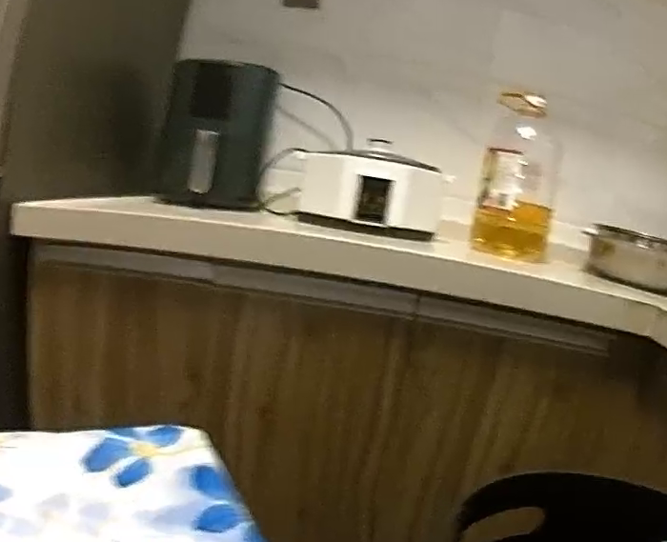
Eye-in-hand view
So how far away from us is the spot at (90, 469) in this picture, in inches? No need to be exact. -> About 16 inches.
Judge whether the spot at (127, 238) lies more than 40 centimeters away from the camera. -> Yes.
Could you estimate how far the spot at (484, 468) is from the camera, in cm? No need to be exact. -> The camera is 81 centimeters from the spot at (484, 468).
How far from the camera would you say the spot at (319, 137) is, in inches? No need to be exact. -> It's about 52 inches away.
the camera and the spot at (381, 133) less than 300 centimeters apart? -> Yes.
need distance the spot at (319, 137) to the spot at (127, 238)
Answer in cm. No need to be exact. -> They're about 62 centimeters apart.
